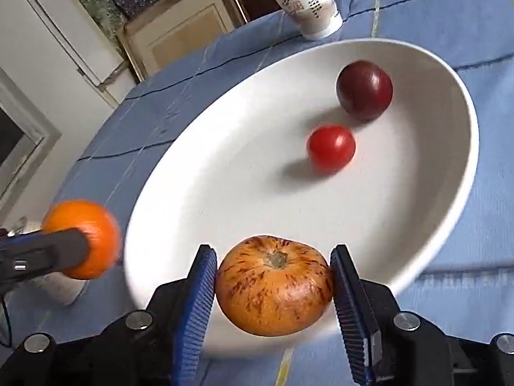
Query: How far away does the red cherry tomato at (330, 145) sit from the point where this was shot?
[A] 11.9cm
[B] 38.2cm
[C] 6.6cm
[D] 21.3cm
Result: D
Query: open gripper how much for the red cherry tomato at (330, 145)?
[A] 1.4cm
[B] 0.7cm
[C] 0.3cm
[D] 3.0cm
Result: D
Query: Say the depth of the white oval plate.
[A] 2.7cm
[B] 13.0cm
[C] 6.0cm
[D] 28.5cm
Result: D
